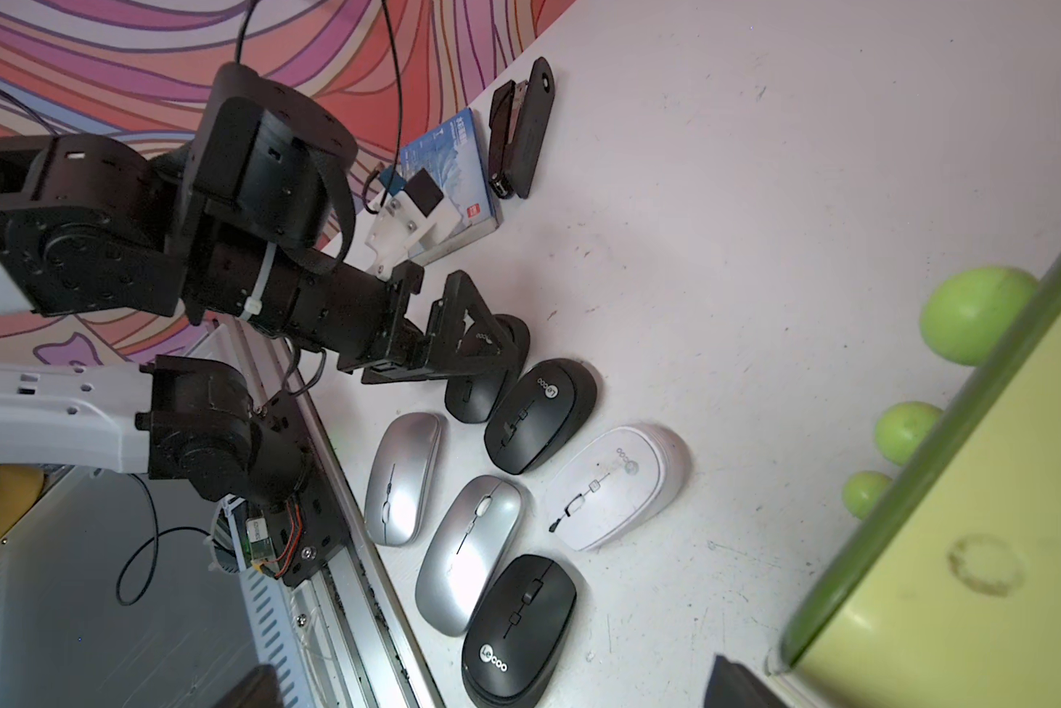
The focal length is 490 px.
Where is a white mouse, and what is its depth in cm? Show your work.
Position in the image: (624, 475)
Edges: (549, 530), (678, 438)
Size in pixels = sqrt((678 - 549)^2 + (530 - 438)^2) = 158 px
Physical size ≈ 10.7 cm
Depth = focal length * physical size / size in pixels = 490 * 10.7 / 158 = 33.2 cm
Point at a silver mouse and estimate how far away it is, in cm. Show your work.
Position in the image: (474, 533)
Edges: (433, 537), (494, 567)
Size in pixels = sqrt((494 - 433)^2 + (567 - 537)^2) = 68 px
Physical size ≈ 5.3 cm
Depth = focal length * physical size / size in pixels = 490 * 5.3 / 68 = 38.2 cm
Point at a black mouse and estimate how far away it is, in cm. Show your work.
Position in the image: (513, 642)
Edges: (474, 616), (558, 656)
Size in pixels = sqrt((558 - 474)^2 + (656 - 616)^2) = 93 px
Physical size ≈ 6.0 cm
Depth = focal length * physical size / size in pixels = 490 * 6.0 / 93 = 31.6 cm
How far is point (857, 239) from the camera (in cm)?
35.1
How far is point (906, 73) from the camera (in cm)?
38.9
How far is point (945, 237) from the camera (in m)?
0.328
